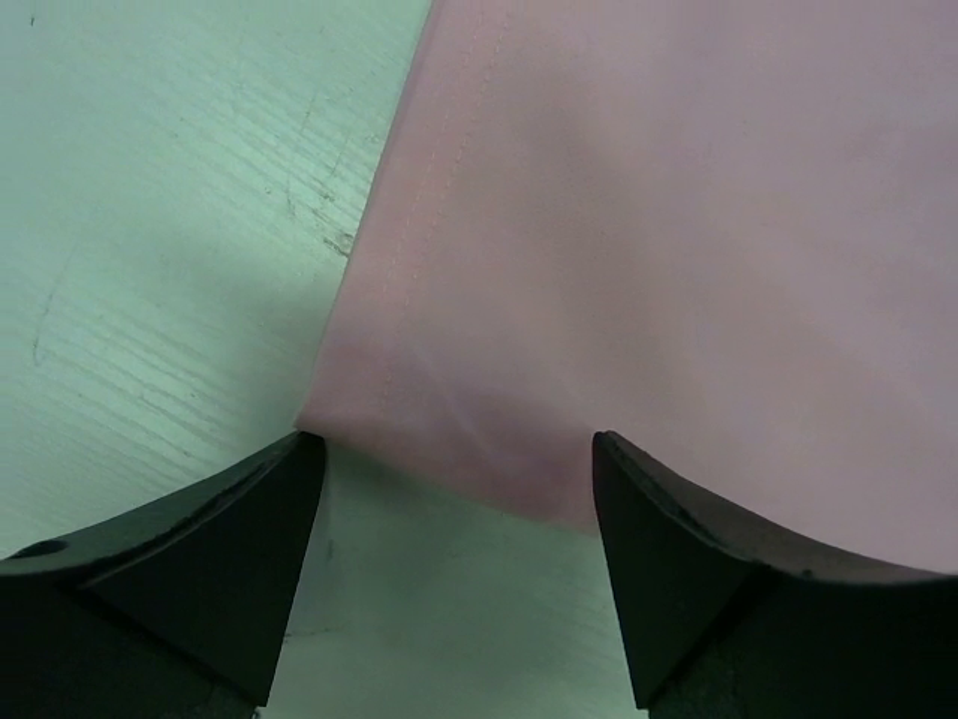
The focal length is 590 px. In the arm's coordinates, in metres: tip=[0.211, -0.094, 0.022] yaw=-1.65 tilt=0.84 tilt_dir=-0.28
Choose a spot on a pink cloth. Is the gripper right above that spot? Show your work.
Pink cloth: pixel (660, 223)
Going straight down, the gripper lands at: (453, 431)
Error right in the image ≈ 0.059 m
Error up in the image ≈ 0.057 m
Image right, in the arm's axes = (cos(yaw), sin(yaw)) = (cos(-1.65), sin(-1.65)) = (-0.079, -0.997)
Image up, in the arm's axes = (-sin(yaw), cos(yaw)) = (0.997, -0.079)
Move = error right × image right + error up × image up = 0.059 × (-0.079, -0.997) + 0.057 × (0.997, -0.079) = (0.052, -0.063) m
New position = tip + move = (0.211, -0.094) + (0.052, -0.063) = (0.263, -0.157) m
Length of the move = √(0.052² + (-0.063)²) = 0.082 m
Lined up (within 0.02 m)? 0.082 ≥ 0.02, so no
